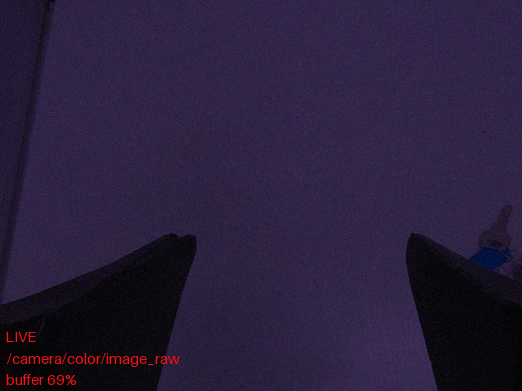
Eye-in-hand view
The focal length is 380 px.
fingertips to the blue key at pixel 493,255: 10.6 inches.
